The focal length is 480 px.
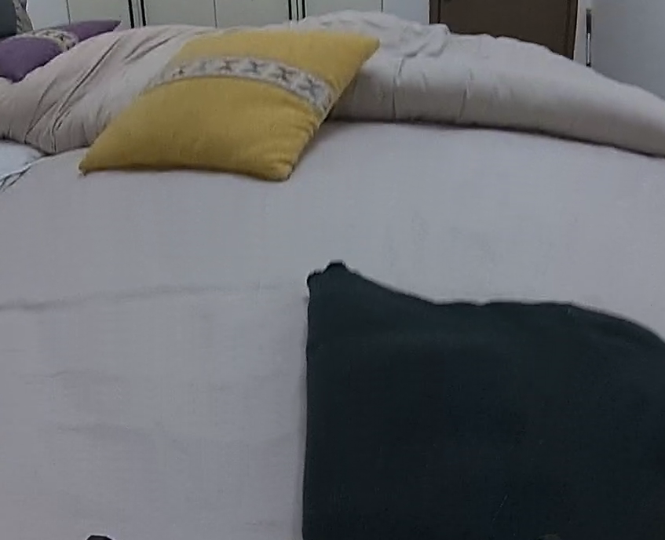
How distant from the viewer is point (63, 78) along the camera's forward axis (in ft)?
3.13

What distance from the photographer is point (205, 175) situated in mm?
681

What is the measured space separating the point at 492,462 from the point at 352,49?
0.76 m

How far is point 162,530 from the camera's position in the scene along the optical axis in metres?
0.20

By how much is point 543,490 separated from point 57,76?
1.20 metres

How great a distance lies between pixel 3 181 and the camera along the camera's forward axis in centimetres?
83.7

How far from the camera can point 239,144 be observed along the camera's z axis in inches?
26.10

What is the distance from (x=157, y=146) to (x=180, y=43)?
545 mm

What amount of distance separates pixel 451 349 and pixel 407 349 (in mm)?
30

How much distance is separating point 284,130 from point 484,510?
0.59 metres

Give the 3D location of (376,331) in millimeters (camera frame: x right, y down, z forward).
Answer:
(30, 42, 329)

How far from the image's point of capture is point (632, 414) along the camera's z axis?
255 millimetres

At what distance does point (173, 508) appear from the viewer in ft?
0.71

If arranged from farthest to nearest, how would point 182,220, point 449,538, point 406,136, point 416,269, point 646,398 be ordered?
point 406,136
point 182,220
point 416,269
point 646,398
point 449,538

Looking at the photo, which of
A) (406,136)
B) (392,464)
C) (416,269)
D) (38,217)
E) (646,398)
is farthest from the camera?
(406,136)

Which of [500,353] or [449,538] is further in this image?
[500,353]

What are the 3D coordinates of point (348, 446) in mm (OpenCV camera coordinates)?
(9, 93, 243)

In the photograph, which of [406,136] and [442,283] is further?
[406,136]

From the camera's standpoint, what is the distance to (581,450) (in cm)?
23.4

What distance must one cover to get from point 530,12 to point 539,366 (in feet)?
9.52

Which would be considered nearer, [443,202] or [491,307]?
[491,307]

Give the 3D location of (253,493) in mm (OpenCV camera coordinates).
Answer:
(-41, 113, 225)

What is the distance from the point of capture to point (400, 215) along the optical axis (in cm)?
52.9
